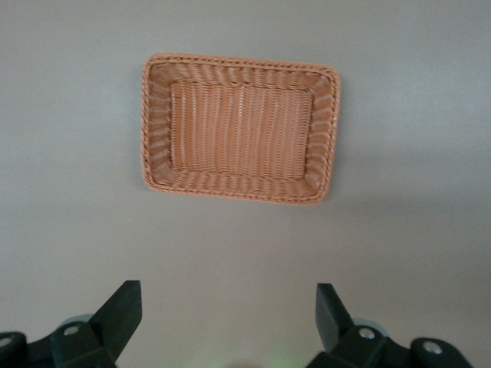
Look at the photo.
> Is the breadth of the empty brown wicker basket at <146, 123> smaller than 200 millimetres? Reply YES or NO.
NO
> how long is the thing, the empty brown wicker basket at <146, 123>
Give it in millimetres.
Measured along its longest side, the empty brown wicker basket at <146, 123> is about 343 millimetres.
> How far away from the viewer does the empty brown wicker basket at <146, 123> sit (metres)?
The empty brown wicker basket at <146, 123> lies at roughly 0.534 metres from the camera.
